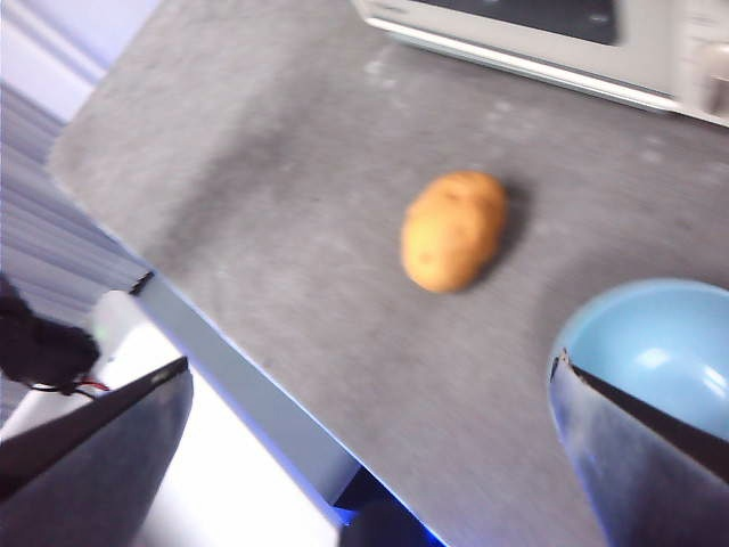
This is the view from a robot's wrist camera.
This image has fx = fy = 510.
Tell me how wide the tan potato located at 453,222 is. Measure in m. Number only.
0.069
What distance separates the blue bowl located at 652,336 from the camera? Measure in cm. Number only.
31.4
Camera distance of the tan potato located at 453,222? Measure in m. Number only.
0.353
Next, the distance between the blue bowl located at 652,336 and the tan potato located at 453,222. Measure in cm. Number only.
14.1
